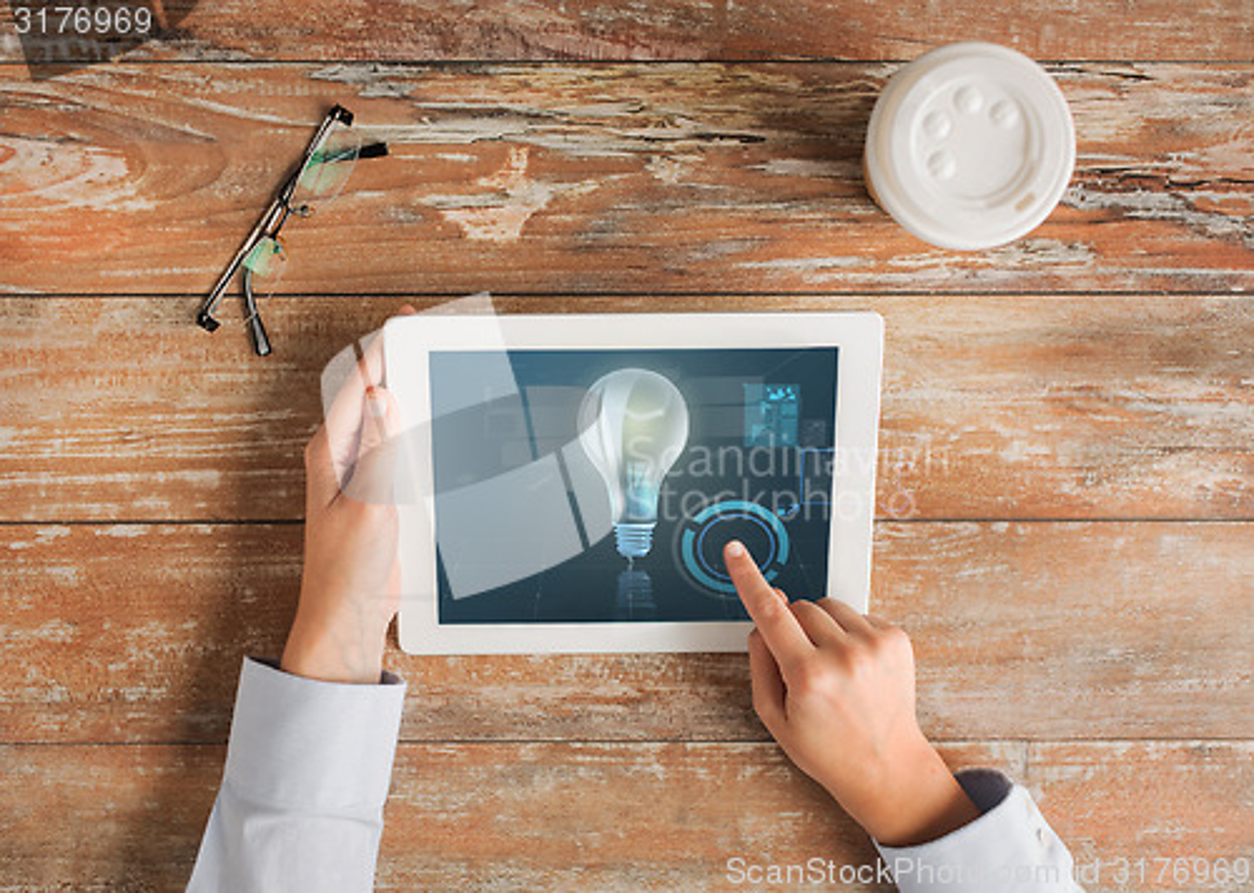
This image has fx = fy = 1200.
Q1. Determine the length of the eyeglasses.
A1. around 12.6 centimetres

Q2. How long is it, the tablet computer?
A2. around 23.7 centimetres

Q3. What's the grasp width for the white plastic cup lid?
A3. around 9.4 centimetres

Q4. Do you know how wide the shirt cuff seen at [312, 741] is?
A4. around 7.9 centimetres

